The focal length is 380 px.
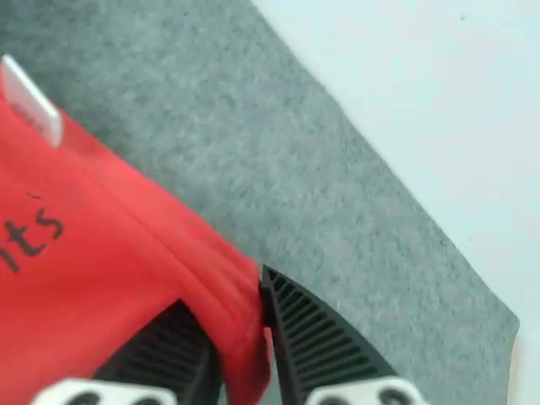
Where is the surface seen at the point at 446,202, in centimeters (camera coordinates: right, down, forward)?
(18.9, 0.0, 42.8)

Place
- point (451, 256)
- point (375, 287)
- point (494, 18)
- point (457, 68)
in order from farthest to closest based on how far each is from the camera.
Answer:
point (451, 256) → point (375, 287) → point (457, 68) → point (494, 18)

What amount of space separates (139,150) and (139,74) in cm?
5.3

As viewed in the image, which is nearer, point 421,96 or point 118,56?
point 118,56

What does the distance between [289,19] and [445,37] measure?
0.445ft

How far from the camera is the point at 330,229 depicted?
0.34m

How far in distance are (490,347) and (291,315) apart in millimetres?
475

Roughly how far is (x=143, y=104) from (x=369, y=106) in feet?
0.74

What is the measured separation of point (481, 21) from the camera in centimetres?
29.3

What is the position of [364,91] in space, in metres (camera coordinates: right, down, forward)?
(0.084, -0.109, 0.374)

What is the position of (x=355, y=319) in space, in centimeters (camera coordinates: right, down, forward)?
(6.9, 10.4, 33.9)

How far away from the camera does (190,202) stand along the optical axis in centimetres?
25.7

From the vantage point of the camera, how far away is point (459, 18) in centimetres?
29.8

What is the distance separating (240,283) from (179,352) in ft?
0.11

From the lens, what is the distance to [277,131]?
32.3 centimetres

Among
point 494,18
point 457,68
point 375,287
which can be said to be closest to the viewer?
point 494,18

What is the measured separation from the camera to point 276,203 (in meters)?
0.31

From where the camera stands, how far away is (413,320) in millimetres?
390

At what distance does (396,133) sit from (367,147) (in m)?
0.03

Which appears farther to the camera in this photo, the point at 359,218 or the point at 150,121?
the point at 359,218

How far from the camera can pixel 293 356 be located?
0.290 ft

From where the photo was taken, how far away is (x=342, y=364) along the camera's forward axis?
85mm
